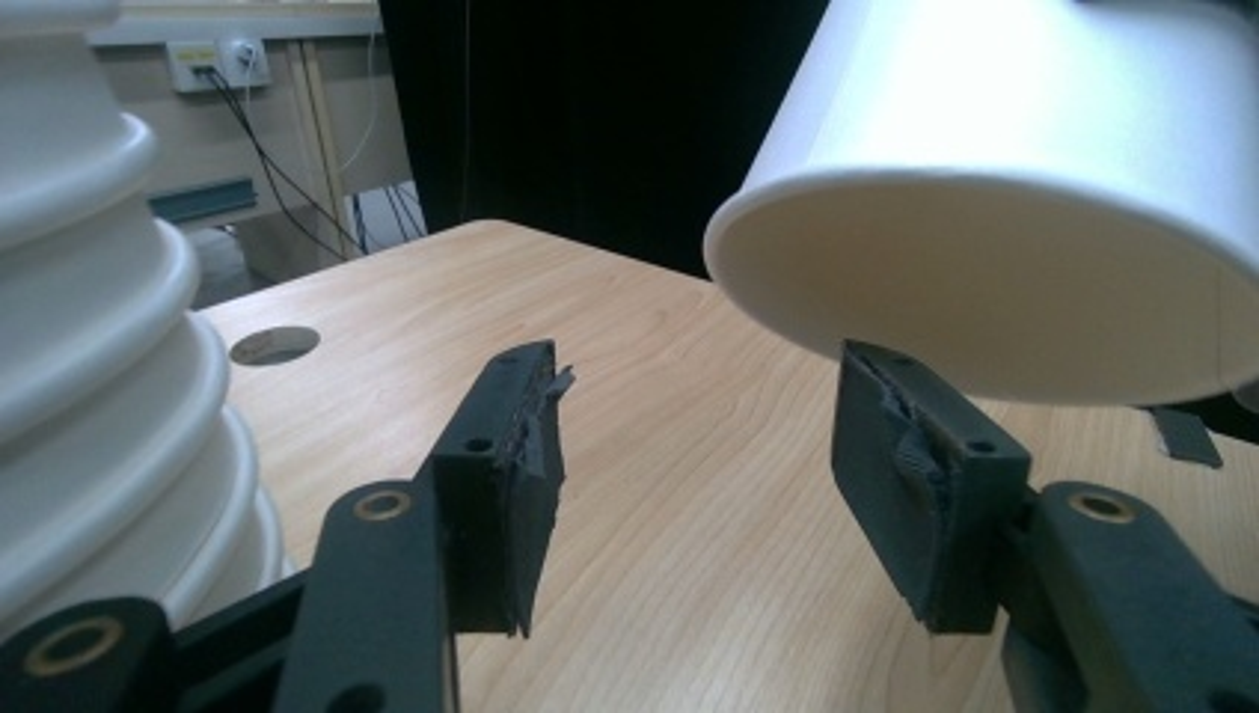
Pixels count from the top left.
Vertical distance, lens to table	19.7 cm
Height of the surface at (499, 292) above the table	0.0 cm
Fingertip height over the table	13.3 cm
